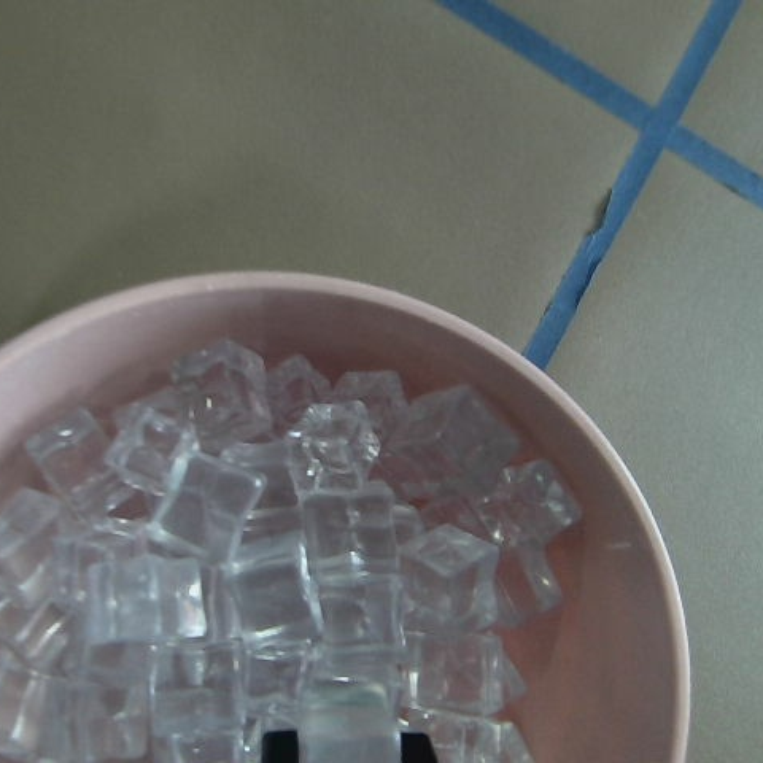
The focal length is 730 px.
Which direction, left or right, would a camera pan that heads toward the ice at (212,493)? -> left
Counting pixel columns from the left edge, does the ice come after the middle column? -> no
